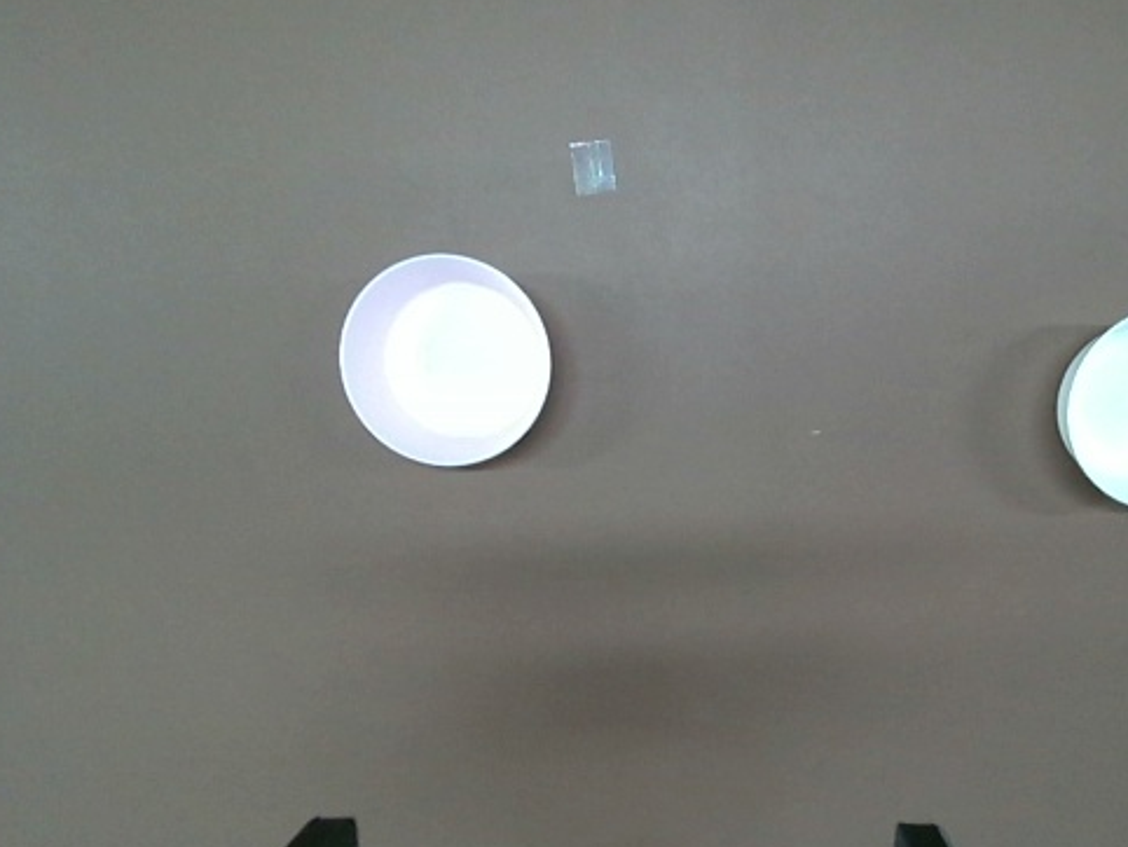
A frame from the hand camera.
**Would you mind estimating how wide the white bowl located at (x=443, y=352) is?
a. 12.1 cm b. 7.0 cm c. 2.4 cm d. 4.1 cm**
a

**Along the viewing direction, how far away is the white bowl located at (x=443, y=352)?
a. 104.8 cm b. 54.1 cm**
b

